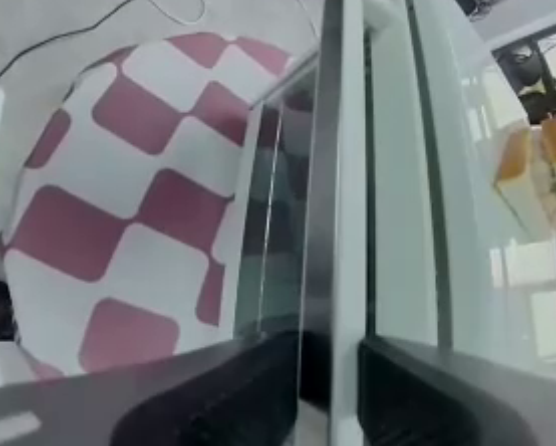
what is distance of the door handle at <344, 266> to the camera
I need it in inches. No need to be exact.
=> 4 in
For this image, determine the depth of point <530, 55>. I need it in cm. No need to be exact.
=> 123 cm
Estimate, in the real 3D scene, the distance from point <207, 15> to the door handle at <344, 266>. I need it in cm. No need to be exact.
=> 149 cm
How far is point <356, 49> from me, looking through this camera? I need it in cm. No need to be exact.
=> 13 cm
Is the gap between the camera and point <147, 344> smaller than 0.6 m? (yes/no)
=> yes
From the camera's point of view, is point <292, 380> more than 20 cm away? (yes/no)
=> no
